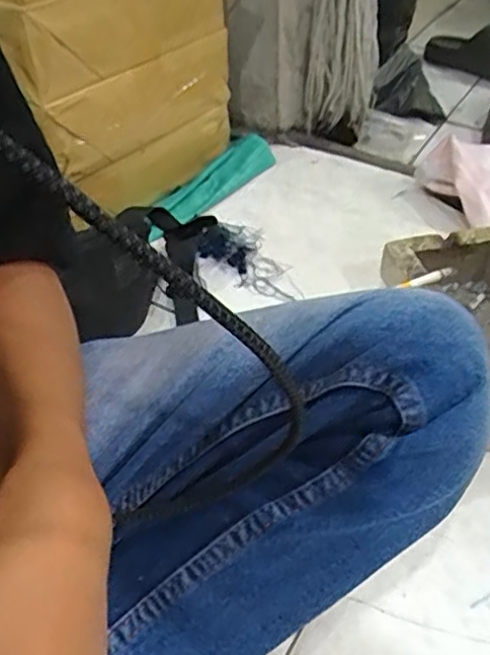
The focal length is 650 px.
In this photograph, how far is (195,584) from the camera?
302 mm

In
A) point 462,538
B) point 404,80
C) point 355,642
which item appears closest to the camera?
point 355,642

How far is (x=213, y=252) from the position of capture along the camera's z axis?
0.741 metres

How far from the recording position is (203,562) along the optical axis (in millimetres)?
303

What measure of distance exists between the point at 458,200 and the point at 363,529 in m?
0.597

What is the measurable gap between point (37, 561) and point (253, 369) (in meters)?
0.173

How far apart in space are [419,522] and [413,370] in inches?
3.16

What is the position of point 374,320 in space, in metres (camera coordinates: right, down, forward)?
(0.064, -0.003, 0.324)

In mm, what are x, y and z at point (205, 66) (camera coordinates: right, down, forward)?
(-47, -310, 797)

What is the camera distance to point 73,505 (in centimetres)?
19.9

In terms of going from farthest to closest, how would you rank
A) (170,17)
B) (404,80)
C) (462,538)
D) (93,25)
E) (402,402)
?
(404,80) → (170,17) → (93,25) → (462,538) → (402,402)

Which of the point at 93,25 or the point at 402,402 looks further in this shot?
the point at 93,25

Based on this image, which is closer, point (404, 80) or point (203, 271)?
point (203, 271)

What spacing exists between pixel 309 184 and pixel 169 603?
0.661m

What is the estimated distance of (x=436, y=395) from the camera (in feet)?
0.992

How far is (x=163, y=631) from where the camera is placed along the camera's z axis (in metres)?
0.299

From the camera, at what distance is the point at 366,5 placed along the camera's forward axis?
901 millimetres

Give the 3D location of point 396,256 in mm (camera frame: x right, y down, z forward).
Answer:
(149, -70, 643)

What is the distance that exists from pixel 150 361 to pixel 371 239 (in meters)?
0.450

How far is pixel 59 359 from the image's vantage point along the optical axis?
11.22 inches

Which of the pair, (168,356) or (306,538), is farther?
(168,356)

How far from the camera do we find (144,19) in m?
0.714

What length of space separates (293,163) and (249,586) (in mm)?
697
